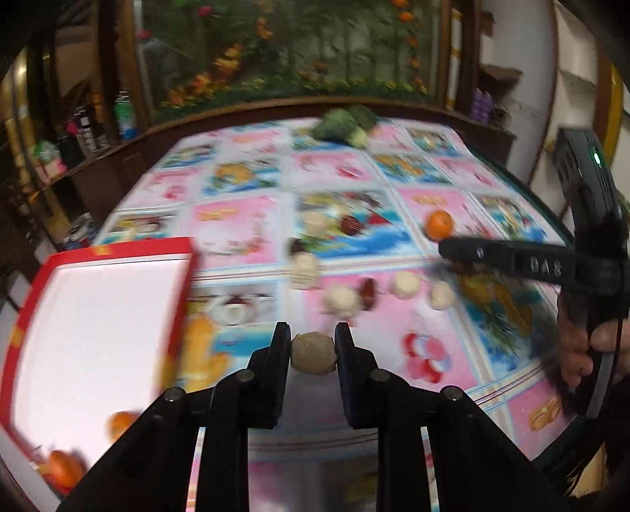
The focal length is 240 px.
The estimated depth of the surface at x=329, y=448 from the camera is 12 centimeters.
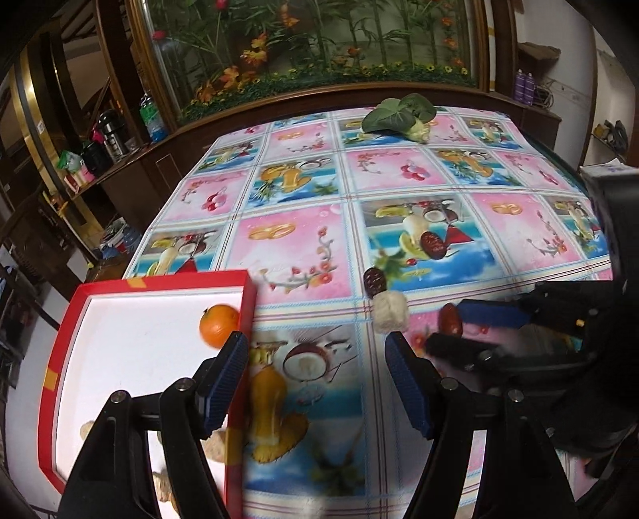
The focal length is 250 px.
The estimated depth of the surface at x=409, y=102 from the camera is 35 centimeters.
